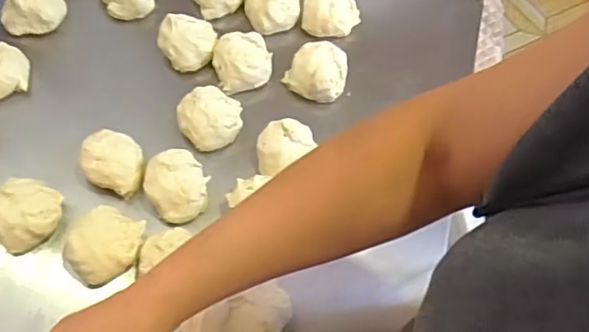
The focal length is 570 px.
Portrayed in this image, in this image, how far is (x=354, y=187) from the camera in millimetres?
379

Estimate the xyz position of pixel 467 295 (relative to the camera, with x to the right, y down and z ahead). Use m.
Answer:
(0.078, 0.059, 0.261)

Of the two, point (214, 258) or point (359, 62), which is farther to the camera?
point (359, 62)

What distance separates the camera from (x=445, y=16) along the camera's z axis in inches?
30.35

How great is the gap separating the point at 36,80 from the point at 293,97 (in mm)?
309

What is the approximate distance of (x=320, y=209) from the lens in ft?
1.249

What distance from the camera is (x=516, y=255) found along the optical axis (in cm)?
24.6

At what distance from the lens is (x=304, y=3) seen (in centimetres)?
72.5

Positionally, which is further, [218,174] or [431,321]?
[218,174]

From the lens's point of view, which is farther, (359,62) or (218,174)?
(359,62)

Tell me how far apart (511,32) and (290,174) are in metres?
1.624

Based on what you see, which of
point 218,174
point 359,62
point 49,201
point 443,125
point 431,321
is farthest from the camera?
point 359,62

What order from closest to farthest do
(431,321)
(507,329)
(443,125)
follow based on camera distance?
(507,329), (431,321), (443,125)

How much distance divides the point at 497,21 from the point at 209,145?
84.3 centimetres

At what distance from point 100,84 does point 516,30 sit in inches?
58.40

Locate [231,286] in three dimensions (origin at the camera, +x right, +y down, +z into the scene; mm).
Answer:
(-43, 82, 380)

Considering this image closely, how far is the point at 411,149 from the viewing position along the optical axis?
36.9 centimetres

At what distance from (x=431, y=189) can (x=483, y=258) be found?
0.118 m

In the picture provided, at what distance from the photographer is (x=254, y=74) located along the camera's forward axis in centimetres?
66.9

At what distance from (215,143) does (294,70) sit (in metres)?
0.130

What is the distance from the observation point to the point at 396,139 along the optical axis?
0.371 metres

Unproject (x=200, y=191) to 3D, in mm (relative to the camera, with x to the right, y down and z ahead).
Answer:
(-99, 27, 593)

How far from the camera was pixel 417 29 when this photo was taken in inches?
29.71
